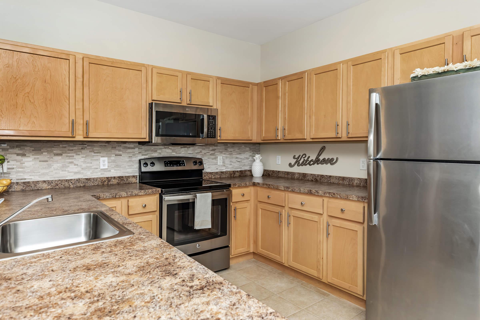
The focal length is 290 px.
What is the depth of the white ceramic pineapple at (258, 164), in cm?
373.4
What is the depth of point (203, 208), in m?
2.766
